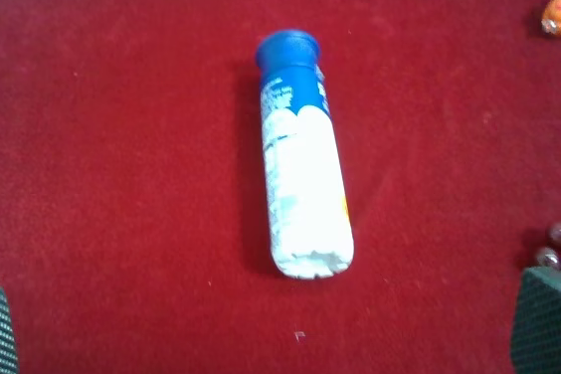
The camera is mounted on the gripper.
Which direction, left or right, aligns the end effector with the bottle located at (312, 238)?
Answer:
Right, as far as I can tell.
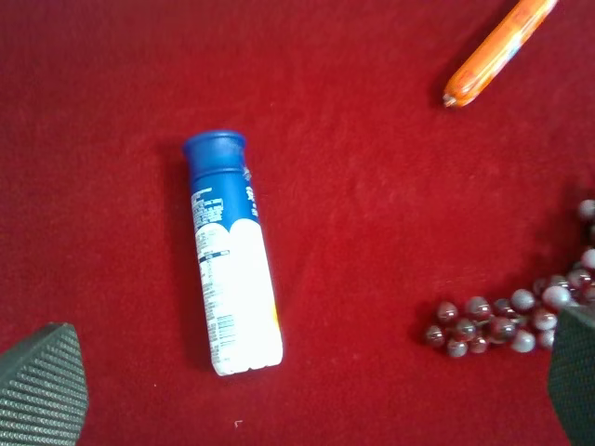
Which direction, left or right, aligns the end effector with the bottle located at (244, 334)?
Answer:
Left, as far as I can tell.
